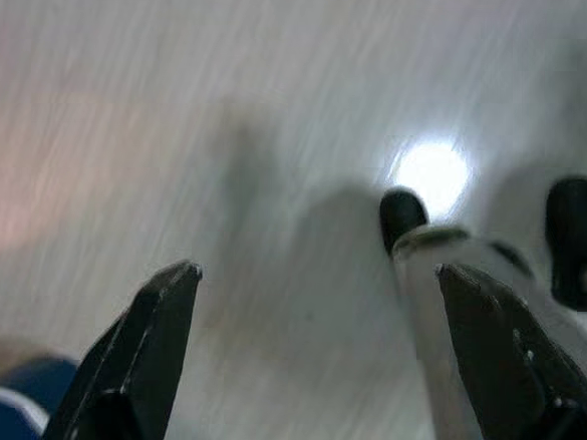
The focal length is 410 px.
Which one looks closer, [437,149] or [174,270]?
[174,270]

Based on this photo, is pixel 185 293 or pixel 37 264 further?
pixel 37 264

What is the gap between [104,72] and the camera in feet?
2.331

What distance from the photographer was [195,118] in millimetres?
668

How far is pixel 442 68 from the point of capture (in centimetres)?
59.7

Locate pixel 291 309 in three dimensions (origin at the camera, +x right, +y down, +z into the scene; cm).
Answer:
(-0.3, 14.5, 66.7)

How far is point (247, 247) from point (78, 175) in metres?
0.336

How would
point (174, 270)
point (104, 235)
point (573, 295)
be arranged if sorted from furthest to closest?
point (104, 235), point (573, 295), point (174, 270)

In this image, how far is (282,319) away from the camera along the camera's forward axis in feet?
2.204

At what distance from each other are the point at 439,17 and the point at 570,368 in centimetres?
64.1

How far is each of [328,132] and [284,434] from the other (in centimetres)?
50.9

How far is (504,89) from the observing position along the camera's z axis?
58.7 centimetres

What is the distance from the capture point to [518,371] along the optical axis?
0.243 ft

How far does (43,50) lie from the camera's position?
73.8 cm

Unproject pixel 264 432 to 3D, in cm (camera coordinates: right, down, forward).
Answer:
(-5.0, 36.3, 69.8)

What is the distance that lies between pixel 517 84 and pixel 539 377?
62.7 centimetres

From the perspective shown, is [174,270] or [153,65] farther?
[153,65]

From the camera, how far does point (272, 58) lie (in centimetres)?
64.6

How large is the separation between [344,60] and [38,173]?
1.932ft

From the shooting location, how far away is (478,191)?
1.991 ft

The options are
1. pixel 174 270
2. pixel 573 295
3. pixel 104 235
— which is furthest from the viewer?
pixel 104 235

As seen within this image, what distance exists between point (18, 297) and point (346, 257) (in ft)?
2.079

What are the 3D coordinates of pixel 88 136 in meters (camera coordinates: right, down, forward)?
(-0.362, -0.147, 0.713)
